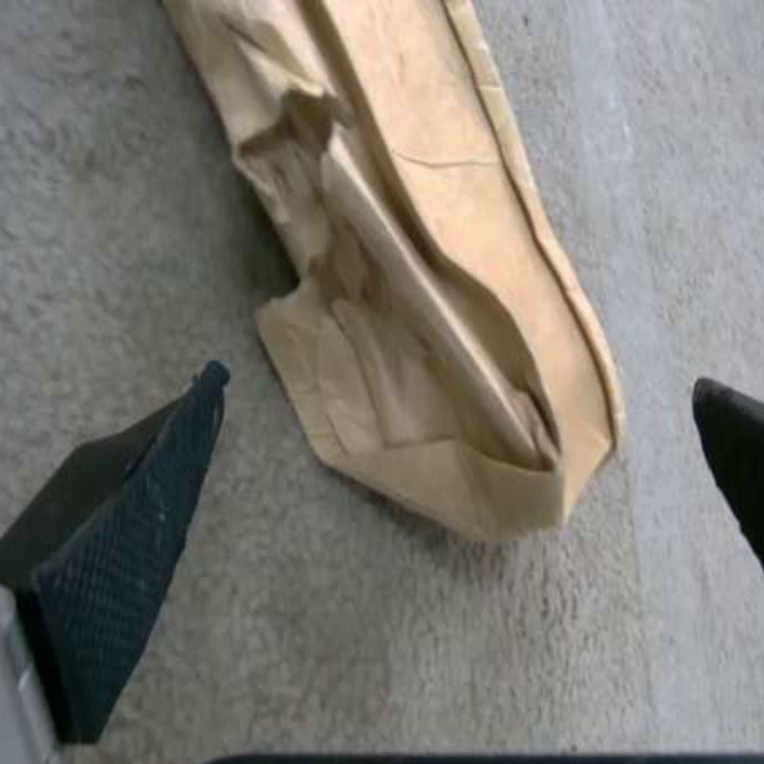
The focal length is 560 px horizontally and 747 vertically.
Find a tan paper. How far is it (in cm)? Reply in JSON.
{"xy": [440, 353], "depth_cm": 12.6}
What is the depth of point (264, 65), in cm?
11.0
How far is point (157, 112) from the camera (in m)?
0.140
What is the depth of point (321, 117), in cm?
11.4
